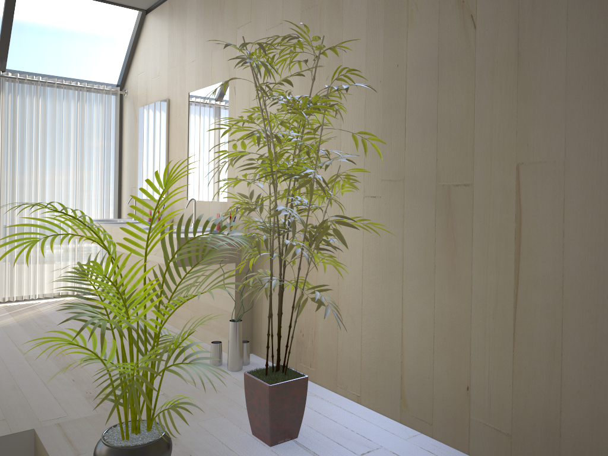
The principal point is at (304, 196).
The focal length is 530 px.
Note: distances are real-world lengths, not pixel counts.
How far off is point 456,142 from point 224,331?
204cm

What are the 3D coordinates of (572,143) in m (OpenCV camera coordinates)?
(0.92, -0.18, 1.81)

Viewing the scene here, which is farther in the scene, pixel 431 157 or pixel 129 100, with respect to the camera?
pixel 129 100

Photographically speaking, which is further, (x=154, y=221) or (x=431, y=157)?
(x=431, y=157)

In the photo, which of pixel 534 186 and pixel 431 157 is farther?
pixel 431 157

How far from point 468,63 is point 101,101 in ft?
13.6

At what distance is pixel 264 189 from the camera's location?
10.9ft

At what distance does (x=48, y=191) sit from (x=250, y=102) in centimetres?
262

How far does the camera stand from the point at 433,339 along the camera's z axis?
2.27 m

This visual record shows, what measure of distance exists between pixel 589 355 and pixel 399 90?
4.37 ft

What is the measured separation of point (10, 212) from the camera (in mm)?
4806

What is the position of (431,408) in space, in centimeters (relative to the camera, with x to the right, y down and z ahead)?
(55, 92, 227)

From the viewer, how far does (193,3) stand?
13.7ft

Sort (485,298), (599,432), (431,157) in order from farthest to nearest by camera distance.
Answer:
(431,157) → (485,298) → (599,432)

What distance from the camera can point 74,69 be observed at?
1436cm

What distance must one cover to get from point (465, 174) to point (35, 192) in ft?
13.7

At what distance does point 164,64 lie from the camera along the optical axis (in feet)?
15.1

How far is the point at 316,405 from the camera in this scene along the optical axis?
2588 millimetres

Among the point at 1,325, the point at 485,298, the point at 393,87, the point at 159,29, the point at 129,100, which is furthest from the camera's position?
the point at 129,100

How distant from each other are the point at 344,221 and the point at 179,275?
702 mm

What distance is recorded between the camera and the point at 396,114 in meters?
2.45

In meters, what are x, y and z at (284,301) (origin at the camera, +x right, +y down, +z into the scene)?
(-0.12, 0.63, 3.14)

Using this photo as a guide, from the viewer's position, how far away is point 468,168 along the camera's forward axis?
2.14 m
